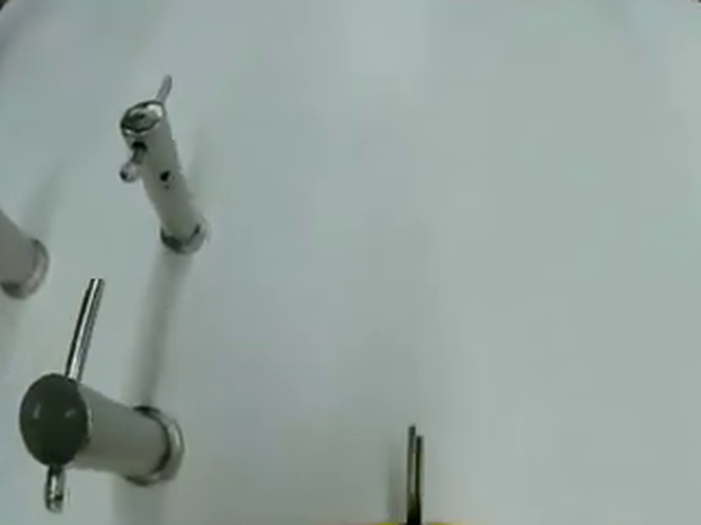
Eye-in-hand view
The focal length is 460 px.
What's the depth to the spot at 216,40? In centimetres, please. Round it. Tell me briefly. The depth is 23 centimetres.
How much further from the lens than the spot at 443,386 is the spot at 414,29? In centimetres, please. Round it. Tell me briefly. Roughly 9 centimetres farther from the camera.
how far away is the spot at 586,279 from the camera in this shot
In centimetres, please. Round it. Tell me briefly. I'd say 18 centimetres.
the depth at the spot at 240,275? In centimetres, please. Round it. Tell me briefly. That's 17 centimetres.
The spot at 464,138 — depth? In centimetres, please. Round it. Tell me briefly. That's 21 centimetres.
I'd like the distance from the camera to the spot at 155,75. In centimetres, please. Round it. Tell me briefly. 21 centimetres from the camera.
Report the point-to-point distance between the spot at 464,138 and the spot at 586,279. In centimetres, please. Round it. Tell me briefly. They're about 9 centimetres apart.
